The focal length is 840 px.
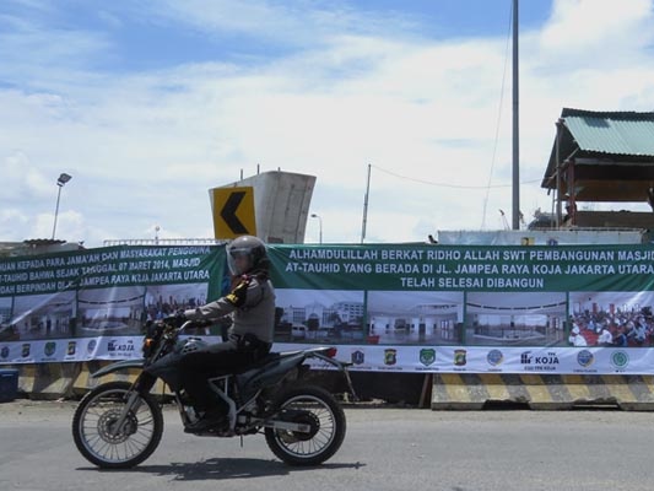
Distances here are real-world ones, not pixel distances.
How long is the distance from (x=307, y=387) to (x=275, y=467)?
74cm

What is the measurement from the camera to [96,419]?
24.0ft

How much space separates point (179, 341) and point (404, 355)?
4.96 m

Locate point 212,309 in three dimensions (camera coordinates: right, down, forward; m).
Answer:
(-0.96, 0.54, 7.10)

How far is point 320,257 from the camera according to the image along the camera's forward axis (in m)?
11.8

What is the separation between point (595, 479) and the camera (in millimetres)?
6731

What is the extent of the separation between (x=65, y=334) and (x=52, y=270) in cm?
111

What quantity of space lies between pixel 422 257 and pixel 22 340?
649cm

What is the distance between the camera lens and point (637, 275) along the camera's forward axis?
11.4 meters

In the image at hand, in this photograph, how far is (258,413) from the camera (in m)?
7.23

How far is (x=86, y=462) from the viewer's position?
7.61 metres

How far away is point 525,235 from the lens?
631 inches

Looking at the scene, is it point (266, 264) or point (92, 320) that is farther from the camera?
point (92, 320)

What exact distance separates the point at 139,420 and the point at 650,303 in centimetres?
725

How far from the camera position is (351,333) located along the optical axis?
11707 millimetres

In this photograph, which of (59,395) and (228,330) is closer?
(228,330)

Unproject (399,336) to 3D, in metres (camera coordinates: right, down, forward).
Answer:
(1.00, 1.26, 11.67)

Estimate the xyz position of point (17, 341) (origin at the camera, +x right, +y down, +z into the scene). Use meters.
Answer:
(-4.91, 1.53, 13.36)

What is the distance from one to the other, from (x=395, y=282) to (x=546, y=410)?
261 centimetres

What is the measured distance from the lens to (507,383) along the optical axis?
11.4 m
